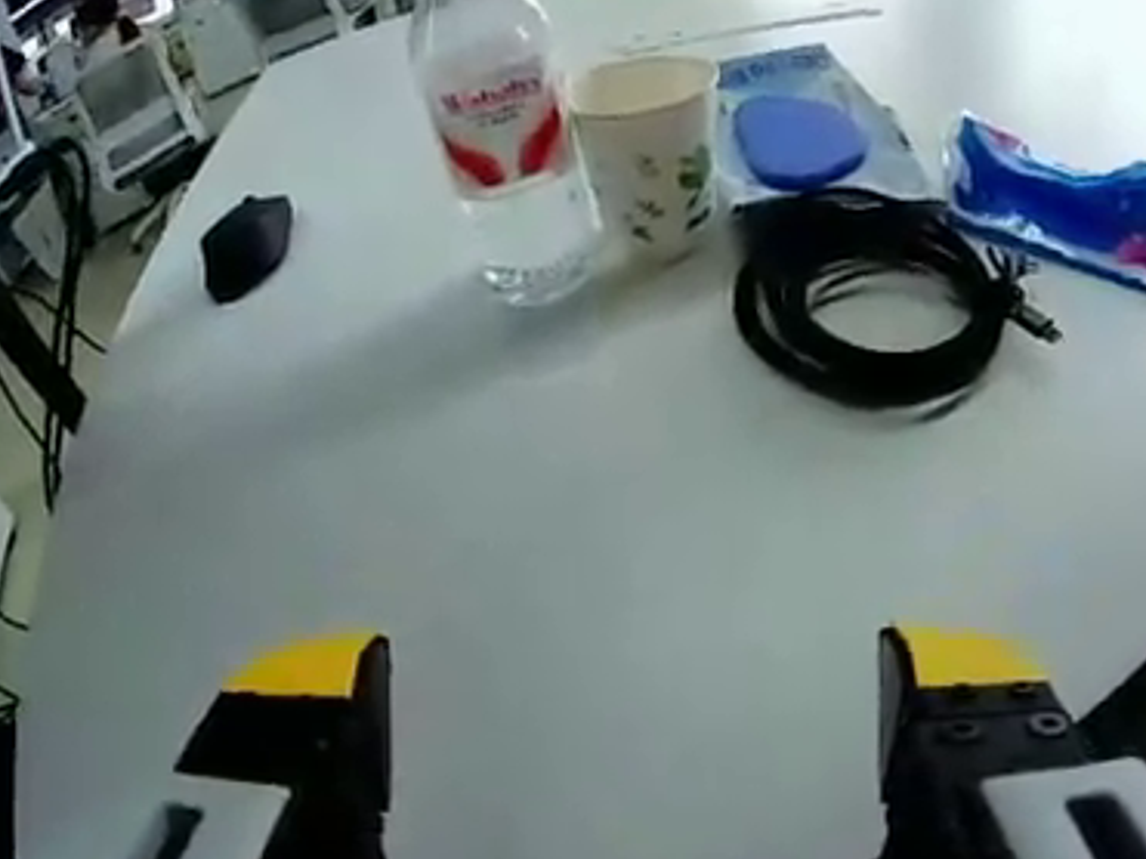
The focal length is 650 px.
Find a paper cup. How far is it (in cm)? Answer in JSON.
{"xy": [662, 109], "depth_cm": 24.3}
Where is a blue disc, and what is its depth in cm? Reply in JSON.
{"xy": [798, 140], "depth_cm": 35.4}
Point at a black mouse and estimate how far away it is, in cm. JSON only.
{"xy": [242, 245], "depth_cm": 34.4}
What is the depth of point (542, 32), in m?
0.22
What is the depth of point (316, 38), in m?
2.25
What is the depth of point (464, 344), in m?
0.28
